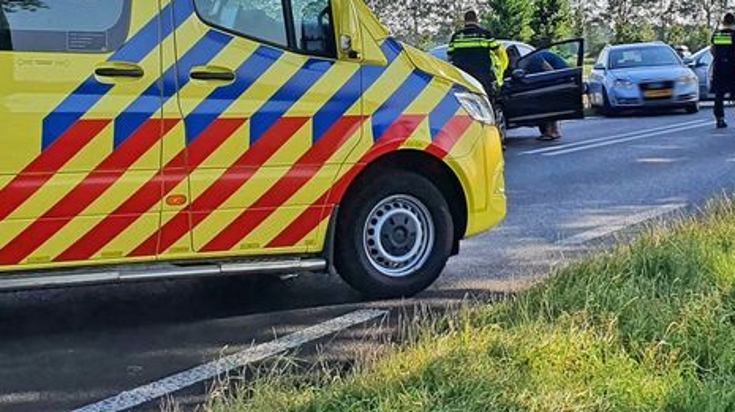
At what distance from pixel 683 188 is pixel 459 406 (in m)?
7.72

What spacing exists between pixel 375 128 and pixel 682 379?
234 centimetres

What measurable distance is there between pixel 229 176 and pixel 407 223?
117 centimetres

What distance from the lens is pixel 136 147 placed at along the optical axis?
5.70 metres

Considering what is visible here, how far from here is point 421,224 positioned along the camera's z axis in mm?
6790

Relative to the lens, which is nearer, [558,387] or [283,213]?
[558,387]

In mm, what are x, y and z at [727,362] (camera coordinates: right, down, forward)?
(1389, 602, 4988)

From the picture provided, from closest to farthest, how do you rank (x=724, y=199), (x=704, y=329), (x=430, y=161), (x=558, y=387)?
1. (x=558, y=387)
2. (x=704, y=329)
3. (x=430, y=161)
4. (x=724, y=199)

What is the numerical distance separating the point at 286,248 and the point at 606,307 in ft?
5.35

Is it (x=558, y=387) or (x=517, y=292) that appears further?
(x=517, y=292)

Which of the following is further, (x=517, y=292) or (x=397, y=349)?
(x=517, y=292)

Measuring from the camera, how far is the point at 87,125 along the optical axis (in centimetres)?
553

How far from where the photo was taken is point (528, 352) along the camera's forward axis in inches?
192

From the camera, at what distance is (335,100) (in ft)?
20.8

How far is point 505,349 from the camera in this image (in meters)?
4.96

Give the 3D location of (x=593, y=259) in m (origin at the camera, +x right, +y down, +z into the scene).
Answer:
(1.21, 0.28, 6.81)

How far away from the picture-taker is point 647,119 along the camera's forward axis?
21540mm

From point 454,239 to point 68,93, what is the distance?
2.48 metres

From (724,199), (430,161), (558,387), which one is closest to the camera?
(558,387)

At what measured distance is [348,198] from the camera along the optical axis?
21.5ft

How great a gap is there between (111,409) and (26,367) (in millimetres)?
786

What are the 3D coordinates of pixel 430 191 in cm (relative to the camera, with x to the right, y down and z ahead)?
(34, -8, 679)

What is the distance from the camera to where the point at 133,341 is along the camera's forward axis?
5.64 metres
